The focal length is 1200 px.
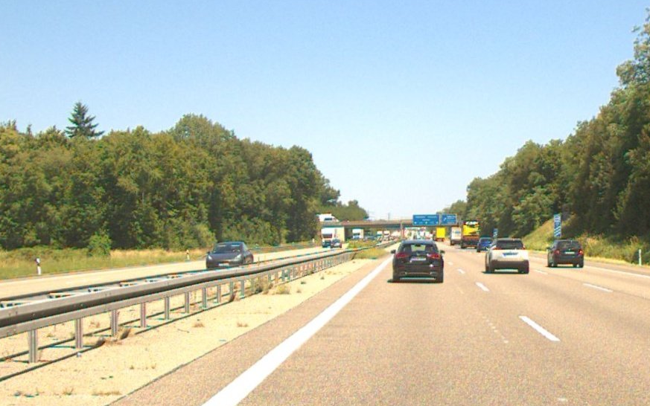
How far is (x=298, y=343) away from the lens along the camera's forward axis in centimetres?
1816

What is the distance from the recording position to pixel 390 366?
14.9 m

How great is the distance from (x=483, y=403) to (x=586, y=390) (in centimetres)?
156

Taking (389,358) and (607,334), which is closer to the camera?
(389,358)

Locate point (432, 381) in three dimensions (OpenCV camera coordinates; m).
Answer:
(1.18, 1.88, 13.23)

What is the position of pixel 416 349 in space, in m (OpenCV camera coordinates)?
(1.32, 2.01, 17.15)

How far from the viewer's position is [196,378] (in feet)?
45.5

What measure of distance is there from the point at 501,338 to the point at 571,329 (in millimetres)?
2391

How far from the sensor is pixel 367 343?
18.3m

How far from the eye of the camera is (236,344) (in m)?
18.3

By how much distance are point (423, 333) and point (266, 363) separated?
5399 millimetres

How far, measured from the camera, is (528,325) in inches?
872

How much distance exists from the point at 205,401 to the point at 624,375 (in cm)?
501

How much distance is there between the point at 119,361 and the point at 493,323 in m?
9.11

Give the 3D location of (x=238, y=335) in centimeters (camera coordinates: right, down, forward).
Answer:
(-141, 208, 2001)

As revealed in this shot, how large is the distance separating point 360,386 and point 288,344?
17.6ft

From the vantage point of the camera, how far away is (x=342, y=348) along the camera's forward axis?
57.5 ft

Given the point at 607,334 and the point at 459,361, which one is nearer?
the point at 459,361

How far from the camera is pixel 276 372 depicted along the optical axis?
46.6 ft

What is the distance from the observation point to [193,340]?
62.8 ft
